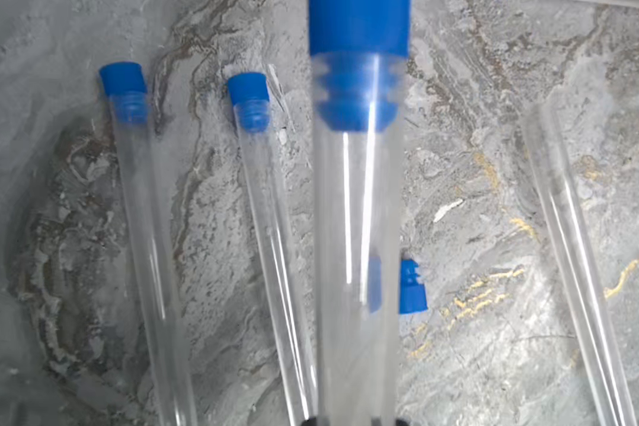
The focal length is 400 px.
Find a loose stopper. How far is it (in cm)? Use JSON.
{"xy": [412, 288], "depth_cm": 16.5}
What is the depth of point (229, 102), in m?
0.17
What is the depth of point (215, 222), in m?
0.17
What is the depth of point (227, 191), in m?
0.17
